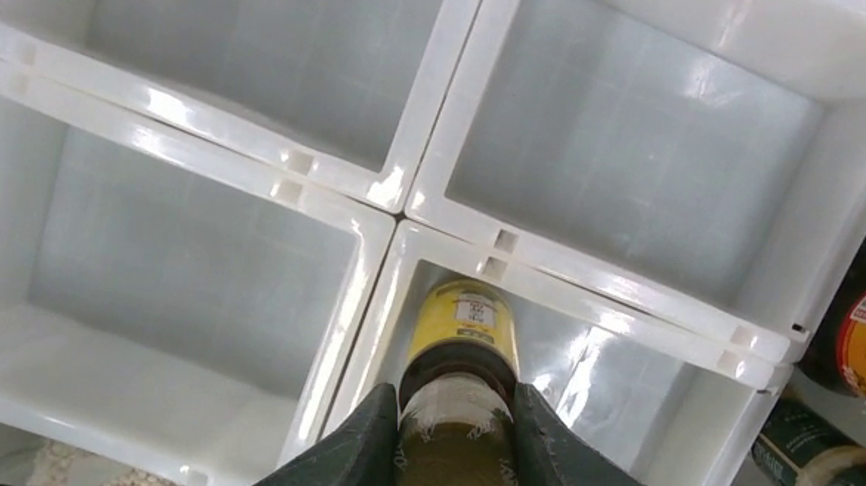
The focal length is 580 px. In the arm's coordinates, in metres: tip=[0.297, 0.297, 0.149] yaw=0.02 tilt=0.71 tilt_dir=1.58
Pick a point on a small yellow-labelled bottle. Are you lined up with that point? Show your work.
Small yellow-labelled bottle: pixel (458, 330)
Spot straight below the gripper: (458, 396)
Offset right in the image ≈ 0.000 m
Offset up in the image ≈ 0.013 m
Image right, in the arm's axes = (cos(yaw), sin(yaw)) = (cos(0.02), sin(0.02)) = (1.000, 0.020)
Image up, in the arm's axes = (-sin(yaw), cos(yaw)) = (-0.020, 1.000)
Move = offset right × image right + offset up × image up = 0.000 × (1.000, 0.020) + 0.013 × (-0.020, 1.000) = (0.000, 0.013) m
Target = tip + move = (0.297, 0.297) + (0.000, 0.013) = (0.297, 0.310) m
Distance to move = √(0.000² + 0.013²) = 0.013 m
Lined up (within 0.02 m)? 0.013 < 0.02, so yes
